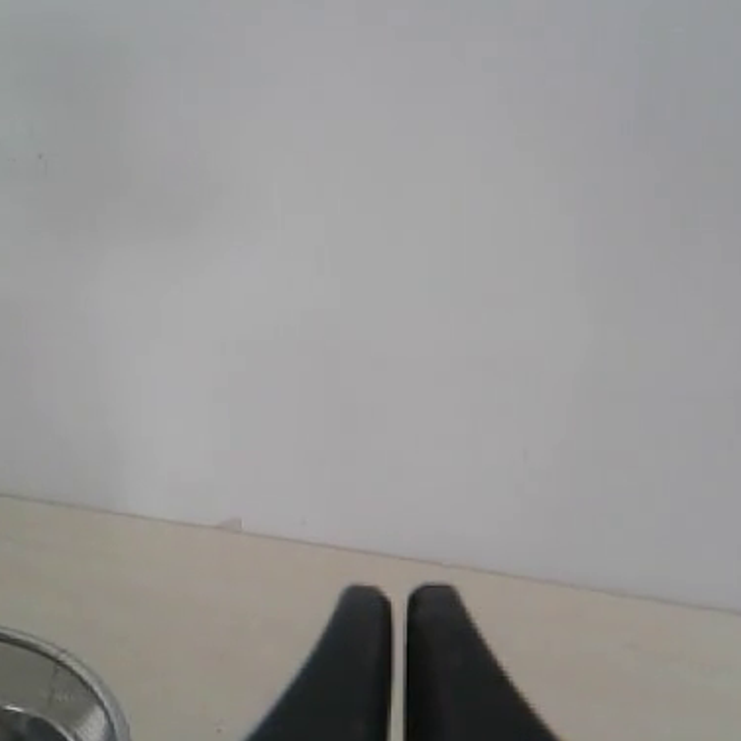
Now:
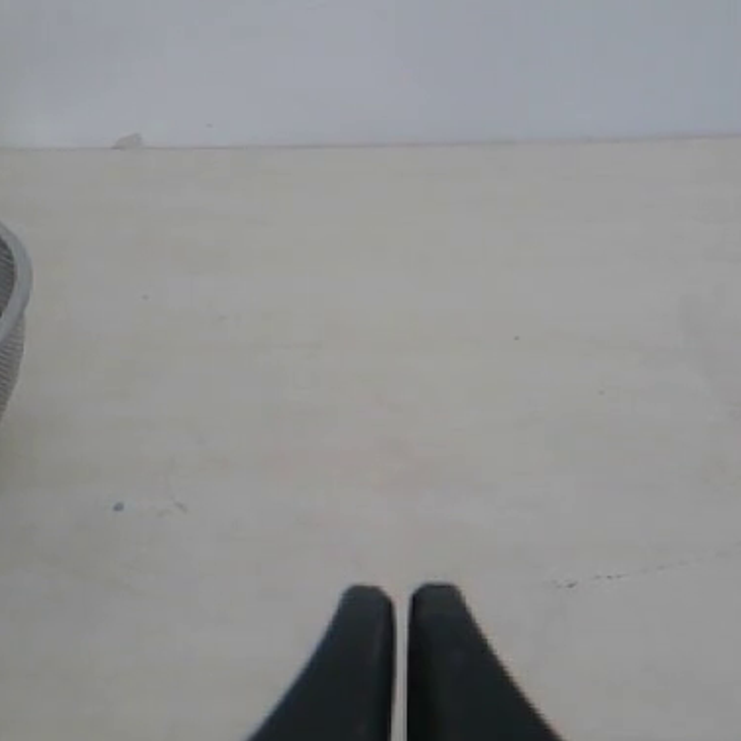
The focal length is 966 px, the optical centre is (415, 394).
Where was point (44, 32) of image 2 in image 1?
[178, 428]
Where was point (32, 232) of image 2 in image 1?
[129, 624]
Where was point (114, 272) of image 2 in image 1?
[197, 691]
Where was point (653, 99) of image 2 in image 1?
[719, 569]
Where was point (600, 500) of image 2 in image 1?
out of view
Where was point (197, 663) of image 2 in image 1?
out of view
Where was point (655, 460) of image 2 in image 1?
out of view
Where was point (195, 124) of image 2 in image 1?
[293, 519]
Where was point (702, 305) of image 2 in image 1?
out of view
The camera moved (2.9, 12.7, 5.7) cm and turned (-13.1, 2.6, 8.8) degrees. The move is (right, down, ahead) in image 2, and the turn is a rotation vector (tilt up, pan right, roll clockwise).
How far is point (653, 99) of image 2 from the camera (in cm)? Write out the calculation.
Match in image 1: (719, 569)
Lens distortion: small
Corrected for the turn = (719, 569) rotated by (13.1, -2.6, -8.8) degrees = (675, 302)
Shift in y = 302 - 99 = 203 px
Pixels from centre = 302 - 394 = -92 px
Depth = (focal length × move down - pixels from centre × move ahead) / shift = (966 × 12.7 - (-92) × 5.7) / 203 = (12268.2 - (-524.4)) / 203 = 12792.6 / 203 = 63.0 cm
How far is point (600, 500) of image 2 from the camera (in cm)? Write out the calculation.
Match in image 1: out of view, so can't triangulate
Depth by eye ≈ 37.4 cm
